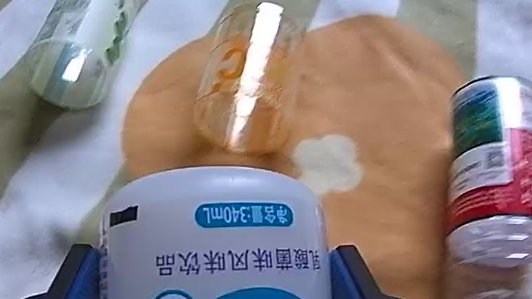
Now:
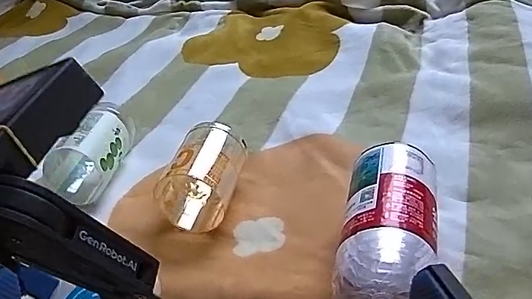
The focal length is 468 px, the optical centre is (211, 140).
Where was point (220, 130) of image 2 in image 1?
[270, 14]
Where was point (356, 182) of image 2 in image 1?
[471, 129]
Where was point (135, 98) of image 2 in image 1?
out of view
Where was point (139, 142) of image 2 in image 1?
[144, 7]
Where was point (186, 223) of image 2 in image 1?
[232, 141]
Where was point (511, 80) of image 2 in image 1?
out of view
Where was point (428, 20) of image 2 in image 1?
out of view
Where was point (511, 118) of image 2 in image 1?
out of view
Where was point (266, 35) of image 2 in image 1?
out of view
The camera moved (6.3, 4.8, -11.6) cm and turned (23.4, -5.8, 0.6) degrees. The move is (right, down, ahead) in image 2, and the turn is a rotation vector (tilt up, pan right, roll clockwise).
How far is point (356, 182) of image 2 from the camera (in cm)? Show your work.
Same point in image 1: (471, 129)
Lens distortion: too large to triangulate
Depth ≈ 31.0 cm
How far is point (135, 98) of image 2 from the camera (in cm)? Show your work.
Same point in image 1: out of view, so can't triangulate
Depth ≈ 60.8 cm
